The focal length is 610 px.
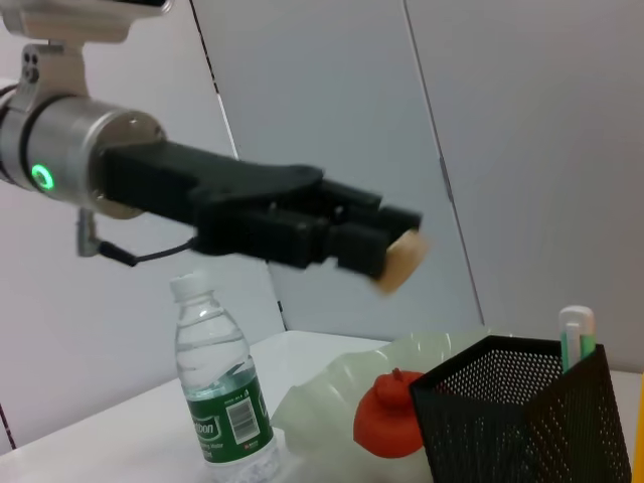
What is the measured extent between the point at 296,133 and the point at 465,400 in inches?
22.59

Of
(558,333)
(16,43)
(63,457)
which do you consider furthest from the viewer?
(16,43)

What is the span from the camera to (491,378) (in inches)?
14.02

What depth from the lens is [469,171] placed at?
1.960ft

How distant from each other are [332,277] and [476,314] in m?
0.247

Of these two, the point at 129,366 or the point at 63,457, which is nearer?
the point at 63,457

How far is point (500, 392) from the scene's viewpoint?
0.358m

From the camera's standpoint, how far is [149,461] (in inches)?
23.90

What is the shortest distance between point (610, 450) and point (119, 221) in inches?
28.01

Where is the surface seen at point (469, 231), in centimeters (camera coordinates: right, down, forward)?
(14.3, -1.1, 62.0)

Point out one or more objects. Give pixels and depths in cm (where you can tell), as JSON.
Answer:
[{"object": "eraser", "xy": [405, 257]}, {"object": "green-and-white stick", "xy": [574, 339], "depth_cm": 30.2}, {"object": "pen holder", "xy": [518, 413], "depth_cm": 26.7}]

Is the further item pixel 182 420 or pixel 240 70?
pixel 240 70

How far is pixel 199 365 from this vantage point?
0.483m

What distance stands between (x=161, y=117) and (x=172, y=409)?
415mm

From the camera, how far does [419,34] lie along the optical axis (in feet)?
1.962

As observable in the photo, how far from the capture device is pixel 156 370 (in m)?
0.877

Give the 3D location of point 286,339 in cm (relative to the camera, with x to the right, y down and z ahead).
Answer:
(-6.4, 14.7, 92.3)

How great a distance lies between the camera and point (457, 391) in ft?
1.121
